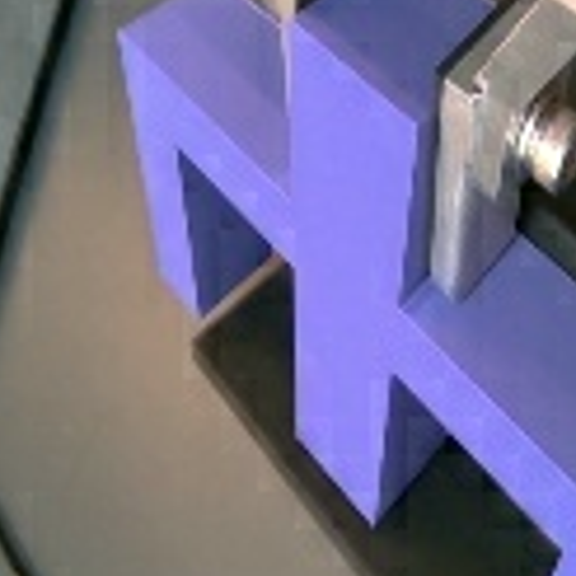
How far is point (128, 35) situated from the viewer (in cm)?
18.6

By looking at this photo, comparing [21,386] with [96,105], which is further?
[21,386]

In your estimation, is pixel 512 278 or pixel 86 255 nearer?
pixel 512 278

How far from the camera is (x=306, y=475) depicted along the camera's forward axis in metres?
0.20

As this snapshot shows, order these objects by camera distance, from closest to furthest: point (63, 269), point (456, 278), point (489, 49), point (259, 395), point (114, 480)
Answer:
point (489, 49), point (456, 278), point (259, 395), point (114, 480), point (63, 269)

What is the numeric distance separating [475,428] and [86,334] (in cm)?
21.5

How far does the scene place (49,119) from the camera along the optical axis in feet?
1.09

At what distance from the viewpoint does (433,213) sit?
0.433 ft

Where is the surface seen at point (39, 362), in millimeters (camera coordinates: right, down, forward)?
(-110, 25, 336)

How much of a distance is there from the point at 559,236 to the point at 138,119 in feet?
0.37

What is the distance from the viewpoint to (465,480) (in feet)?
0.64

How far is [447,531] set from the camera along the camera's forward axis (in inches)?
7.43

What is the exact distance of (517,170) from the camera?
0.12 meters

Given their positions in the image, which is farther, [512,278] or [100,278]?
[100,278]

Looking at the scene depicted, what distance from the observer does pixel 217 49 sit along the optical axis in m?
0.18

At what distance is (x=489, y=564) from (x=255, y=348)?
0.08m

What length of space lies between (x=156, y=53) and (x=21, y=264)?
0.19m

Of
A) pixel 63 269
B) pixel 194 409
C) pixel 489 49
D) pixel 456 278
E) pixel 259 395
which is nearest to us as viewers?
pixel 489 49

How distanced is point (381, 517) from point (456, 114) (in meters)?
0.10

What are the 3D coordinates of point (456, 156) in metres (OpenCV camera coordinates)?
(0.027, -0.016, 0.118)

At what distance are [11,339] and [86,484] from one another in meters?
0.07

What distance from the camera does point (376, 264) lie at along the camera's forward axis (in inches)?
5.51

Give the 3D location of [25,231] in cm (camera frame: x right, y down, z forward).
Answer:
(-11.7, -1.9, 34.3)
